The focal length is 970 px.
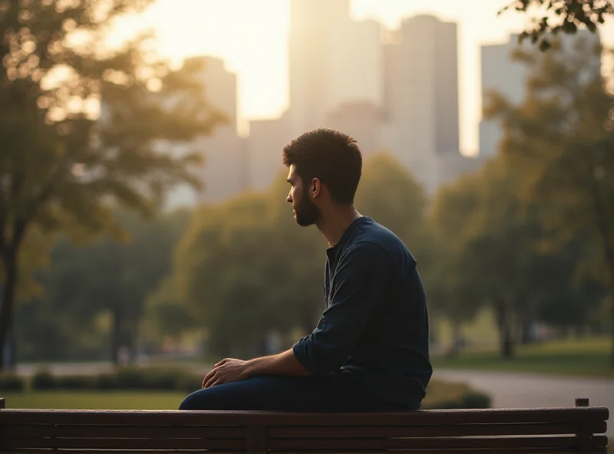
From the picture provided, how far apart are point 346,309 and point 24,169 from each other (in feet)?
64.1

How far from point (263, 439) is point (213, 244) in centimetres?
4982

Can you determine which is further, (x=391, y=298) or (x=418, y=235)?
(x=418, y=235)

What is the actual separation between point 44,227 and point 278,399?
2287 cm

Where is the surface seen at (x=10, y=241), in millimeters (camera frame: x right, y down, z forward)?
(-8412, 403, 27469)

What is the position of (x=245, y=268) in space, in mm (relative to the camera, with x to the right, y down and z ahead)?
(-3193, 2149, 50688)

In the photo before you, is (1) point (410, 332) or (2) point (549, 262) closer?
(1) point (410, 332)

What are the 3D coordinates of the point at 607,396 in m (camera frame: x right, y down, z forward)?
(6.67, 3.77, 21.50)

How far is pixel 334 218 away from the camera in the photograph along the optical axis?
4.27 metres

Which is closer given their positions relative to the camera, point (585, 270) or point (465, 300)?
point (585, 270)

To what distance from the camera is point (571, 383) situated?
2811cm

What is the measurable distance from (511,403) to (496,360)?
3209 cm

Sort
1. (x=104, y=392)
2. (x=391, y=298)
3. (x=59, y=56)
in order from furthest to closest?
(x=104, y=392)
(x=59, y=56)
(x=391, y=298)

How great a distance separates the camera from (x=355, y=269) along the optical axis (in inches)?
155

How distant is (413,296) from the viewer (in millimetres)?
4070

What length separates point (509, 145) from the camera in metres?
31.7

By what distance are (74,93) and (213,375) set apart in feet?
72.6

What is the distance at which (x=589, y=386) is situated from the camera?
1031 inches

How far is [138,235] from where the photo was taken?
7312 cm

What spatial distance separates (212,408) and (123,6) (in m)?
22.6

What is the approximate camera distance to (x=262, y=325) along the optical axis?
49.6 meters

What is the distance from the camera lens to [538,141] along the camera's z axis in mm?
31484

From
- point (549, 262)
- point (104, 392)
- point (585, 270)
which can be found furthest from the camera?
point (549, 262)
